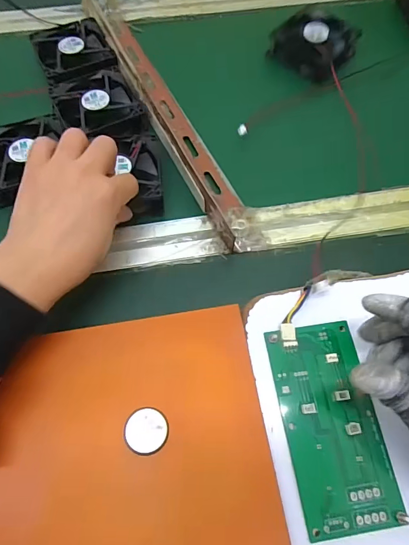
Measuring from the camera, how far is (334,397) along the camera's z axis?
271mm

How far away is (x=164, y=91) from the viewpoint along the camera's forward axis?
1.424 feet

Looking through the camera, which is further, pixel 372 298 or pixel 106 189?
pixel 106 189

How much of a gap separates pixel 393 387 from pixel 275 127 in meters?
0.435

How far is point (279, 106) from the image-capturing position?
546 millimetres

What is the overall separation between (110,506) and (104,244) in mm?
182

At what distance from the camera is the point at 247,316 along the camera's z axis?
0.301 metres

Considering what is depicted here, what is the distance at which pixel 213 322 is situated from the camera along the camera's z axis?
0.302m

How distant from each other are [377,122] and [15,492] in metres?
0.554

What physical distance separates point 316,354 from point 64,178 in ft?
0.729

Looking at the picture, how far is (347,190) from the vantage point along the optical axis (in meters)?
0.555

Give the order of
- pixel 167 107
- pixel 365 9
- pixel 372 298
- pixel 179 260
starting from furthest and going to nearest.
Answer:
pixel 365 9 → pixel 167 107 → pixel 179 260 → pixel 372 298

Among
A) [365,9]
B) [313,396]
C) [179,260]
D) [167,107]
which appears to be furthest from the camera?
[365,9]

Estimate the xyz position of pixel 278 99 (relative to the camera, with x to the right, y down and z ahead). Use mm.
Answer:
(105, -245, 543)

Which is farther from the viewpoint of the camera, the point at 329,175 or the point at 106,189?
the point at 329,175

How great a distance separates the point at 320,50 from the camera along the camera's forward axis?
1.417 ft

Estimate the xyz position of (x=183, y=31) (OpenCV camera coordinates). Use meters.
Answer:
(-0.027, -0.310, 0.494)

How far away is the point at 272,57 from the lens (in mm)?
468

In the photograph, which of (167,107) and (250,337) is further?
(167,107)

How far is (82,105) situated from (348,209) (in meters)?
0.282

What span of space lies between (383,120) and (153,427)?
1.559 ft

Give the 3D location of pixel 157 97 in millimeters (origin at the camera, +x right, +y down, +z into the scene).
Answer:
(-52, -191, 420)

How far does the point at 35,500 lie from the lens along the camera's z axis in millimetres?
250
